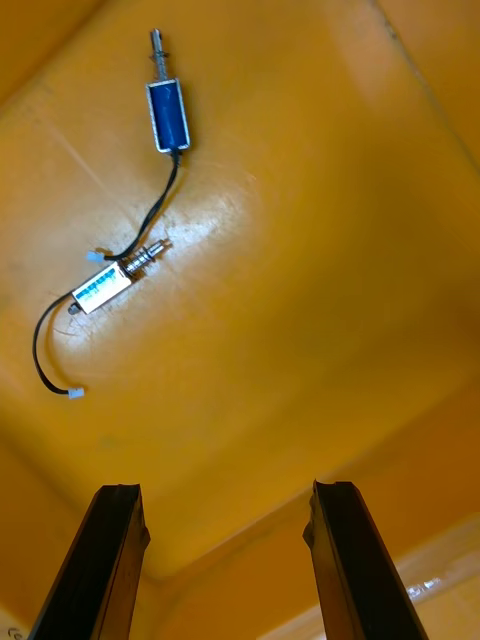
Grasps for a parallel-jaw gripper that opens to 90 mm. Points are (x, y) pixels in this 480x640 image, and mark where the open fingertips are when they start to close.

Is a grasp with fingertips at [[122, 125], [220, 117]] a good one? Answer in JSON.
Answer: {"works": true}

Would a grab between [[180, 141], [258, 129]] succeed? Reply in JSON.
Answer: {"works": false, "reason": "finger_hits_object"}

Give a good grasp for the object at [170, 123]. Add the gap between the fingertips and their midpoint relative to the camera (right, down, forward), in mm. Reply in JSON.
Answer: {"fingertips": [[131, 118], [209, 105]], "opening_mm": 38, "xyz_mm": [-29, -95, 188]}

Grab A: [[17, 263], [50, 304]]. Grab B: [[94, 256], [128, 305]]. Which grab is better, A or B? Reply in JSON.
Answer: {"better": "B", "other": "misses"}

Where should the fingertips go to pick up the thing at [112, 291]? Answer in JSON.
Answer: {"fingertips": [[87, 253], [131, 309]]}

